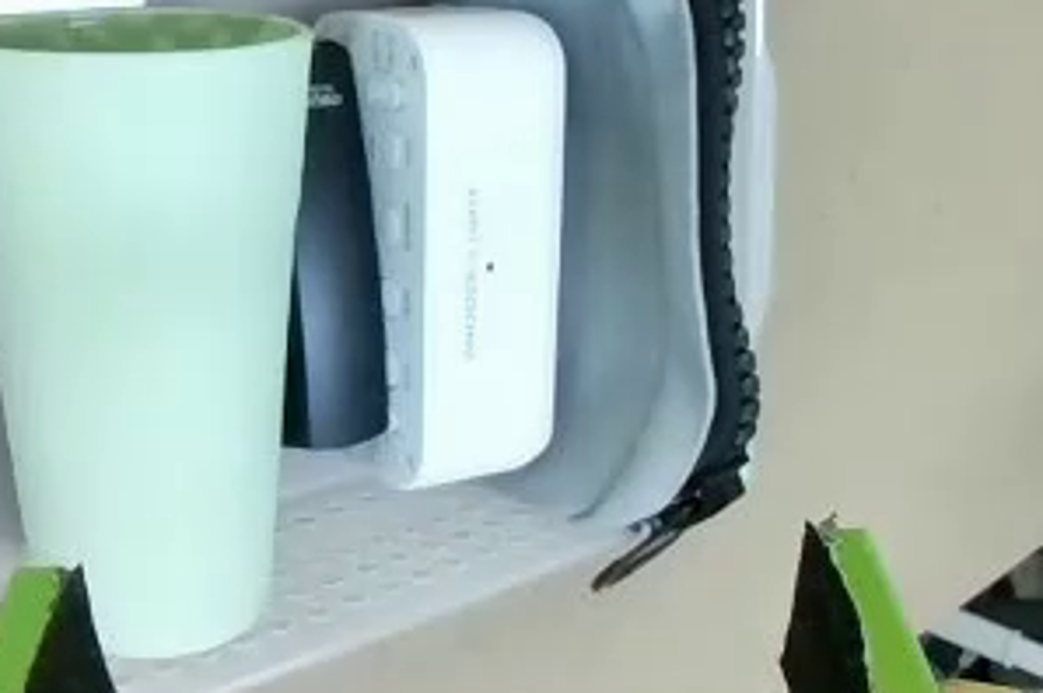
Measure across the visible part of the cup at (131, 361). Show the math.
Physical span: about 16.4 cm
Edges: (131, 12), (131, 656)
Apparent span = 656 - 12 = 644 px
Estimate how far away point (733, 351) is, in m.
0.342
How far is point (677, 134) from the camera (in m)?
0.320
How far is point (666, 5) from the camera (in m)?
0.313
